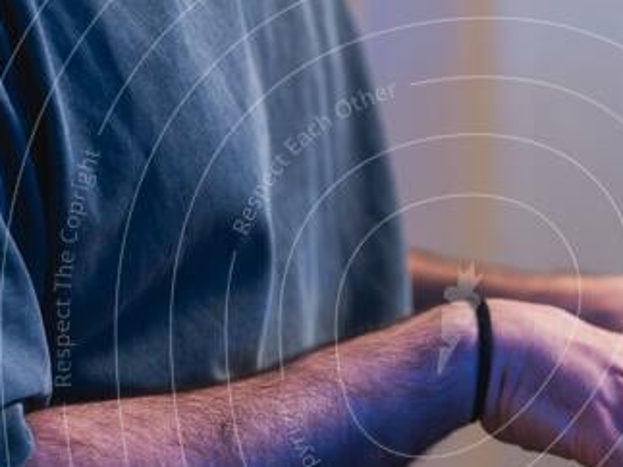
the spot at (x=216, y=201) depth:
113.6 cm
the elastic band bracelet at pixel (x=483, y=356) range from camera:
107.2 cm
the spot at (x=350, y=83) compared to the spot at (x=78, y=163), nearer:
the spot at (x=78, y=163)
true distance the elastic band bracelet at pixel (x=483, y=356) to the spot at (x=382, y=394):
4.5 cm
the spot at (x=382, y=394) camera depth:
107.9 cm
distance the spot at (x=216, y=201) to the spot at (x=78, y=163):
8.2 cm
